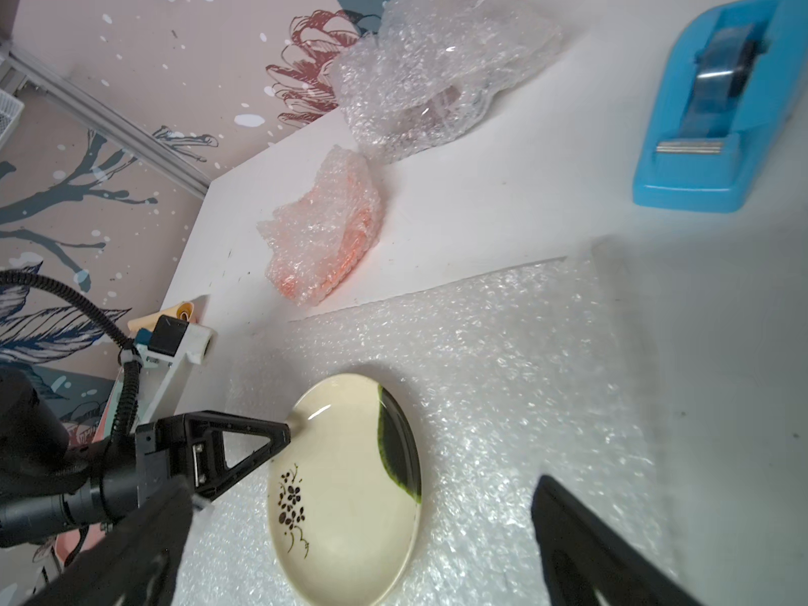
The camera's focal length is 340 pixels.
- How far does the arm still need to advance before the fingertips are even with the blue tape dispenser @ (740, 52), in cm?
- 14.6 centimetres
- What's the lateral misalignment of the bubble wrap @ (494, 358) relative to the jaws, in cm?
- right 9.2 centimetres
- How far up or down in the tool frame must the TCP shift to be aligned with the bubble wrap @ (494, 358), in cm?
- down 5.3 centimetres
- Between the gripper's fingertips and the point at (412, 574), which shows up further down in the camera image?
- the point at (412, 574)
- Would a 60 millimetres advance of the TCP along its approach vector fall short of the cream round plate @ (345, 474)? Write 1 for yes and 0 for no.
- 1
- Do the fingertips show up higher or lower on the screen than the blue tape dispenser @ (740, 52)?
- lower
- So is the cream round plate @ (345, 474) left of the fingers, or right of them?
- left
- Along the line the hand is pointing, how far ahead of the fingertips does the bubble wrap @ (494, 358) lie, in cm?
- 13.6 centimetres
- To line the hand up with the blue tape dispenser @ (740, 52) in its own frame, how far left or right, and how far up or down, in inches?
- right 7.5 inches and up 4.6 inches
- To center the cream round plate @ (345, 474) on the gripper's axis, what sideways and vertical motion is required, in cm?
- left 1.3 centimetres and down 15.4 centimetres
